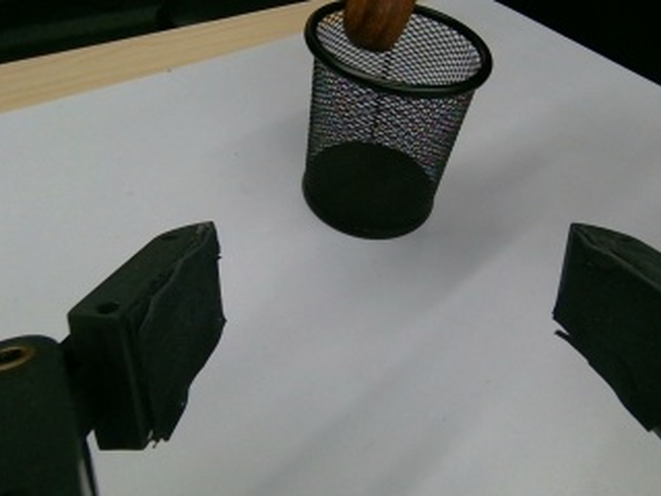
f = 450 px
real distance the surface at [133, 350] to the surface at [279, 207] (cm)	20.4
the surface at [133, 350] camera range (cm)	6.9
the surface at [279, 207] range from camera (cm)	27.0
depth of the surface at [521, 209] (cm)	28.9
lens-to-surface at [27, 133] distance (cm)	29.0
